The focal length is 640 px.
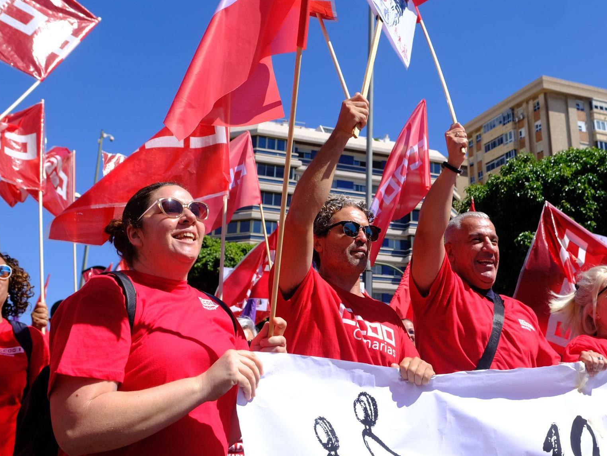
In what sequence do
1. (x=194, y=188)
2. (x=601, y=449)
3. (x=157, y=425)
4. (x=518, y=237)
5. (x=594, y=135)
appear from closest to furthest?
1. (x=157, y=425)
2. (x=601, y=449)
3. (x=194, y=188)
4. (x=518, y=237)
5. (x=594, y=135)

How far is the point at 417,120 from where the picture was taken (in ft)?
22.9

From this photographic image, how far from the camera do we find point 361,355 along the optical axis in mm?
2657

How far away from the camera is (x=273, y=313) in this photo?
2142mm

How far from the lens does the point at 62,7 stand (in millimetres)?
4760

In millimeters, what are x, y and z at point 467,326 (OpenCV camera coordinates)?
(743, 445, 2941)

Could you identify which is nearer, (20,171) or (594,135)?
(20,171)

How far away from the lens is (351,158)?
4742 centimetres

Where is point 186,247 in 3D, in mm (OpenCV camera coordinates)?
(-423, 71, 2287)

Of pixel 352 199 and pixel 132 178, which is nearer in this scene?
pixel 352 199

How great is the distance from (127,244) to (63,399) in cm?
83

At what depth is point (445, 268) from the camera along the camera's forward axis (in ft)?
9.59

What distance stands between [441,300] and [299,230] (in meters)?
0.85

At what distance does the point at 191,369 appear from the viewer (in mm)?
1977

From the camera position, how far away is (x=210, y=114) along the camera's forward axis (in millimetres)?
2921

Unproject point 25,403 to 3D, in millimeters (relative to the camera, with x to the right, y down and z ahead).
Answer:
(-990, 624, 2246)

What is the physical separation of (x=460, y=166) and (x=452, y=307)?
0.63m

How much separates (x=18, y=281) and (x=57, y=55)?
1.75 metres

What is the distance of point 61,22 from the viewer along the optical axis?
187 inches

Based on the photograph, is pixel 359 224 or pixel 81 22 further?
pixel 81 22

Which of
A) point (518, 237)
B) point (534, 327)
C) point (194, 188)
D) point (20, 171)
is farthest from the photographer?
point (518, 237)

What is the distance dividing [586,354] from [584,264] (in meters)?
3.54

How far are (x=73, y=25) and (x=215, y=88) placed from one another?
113 inches
